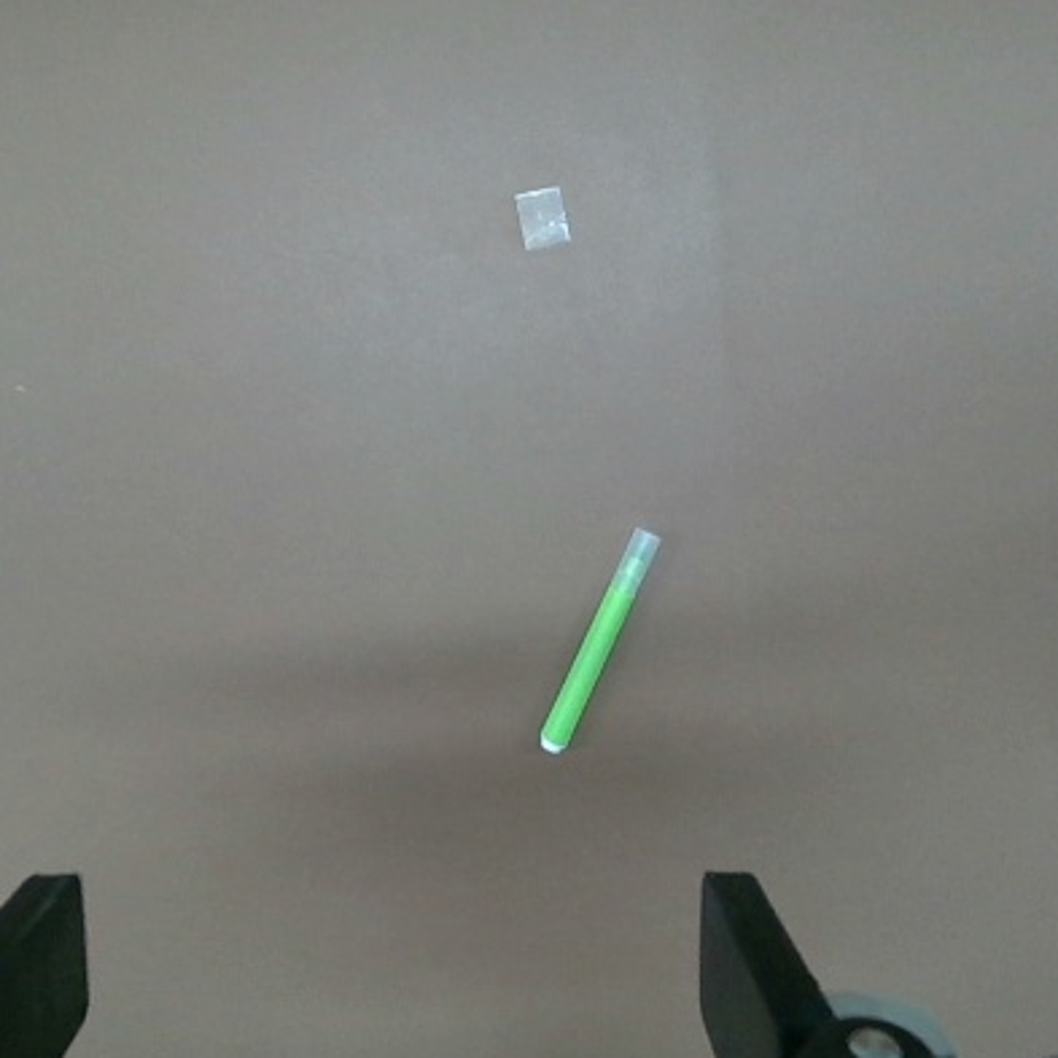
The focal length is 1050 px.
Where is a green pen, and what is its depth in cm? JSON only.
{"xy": [623, 590], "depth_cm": 56.7}
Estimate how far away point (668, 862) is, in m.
0.586
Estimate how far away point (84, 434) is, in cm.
58.1
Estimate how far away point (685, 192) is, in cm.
55.0
